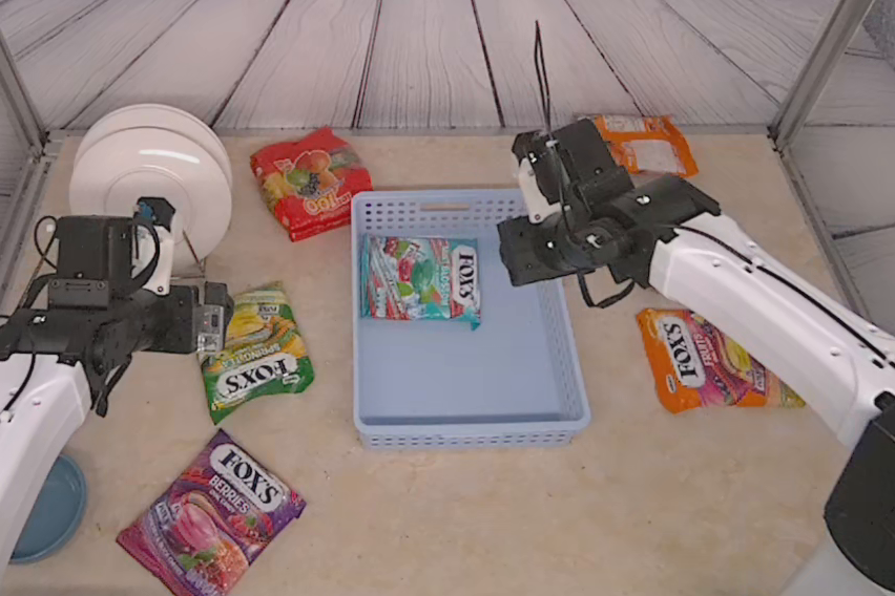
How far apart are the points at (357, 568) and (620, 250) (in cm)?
46.0
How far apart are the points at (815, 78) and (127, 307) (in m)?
1.017
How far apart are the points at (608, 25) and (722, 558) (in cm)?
68.5
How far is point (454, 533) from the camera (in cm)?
84.9
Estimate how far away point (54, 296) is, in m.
0.637
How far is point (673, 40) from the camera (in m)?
1.141
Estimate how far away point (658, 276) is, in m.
0.584
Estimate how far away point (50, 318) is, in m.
0.594
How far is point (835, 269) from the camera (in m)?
1.125
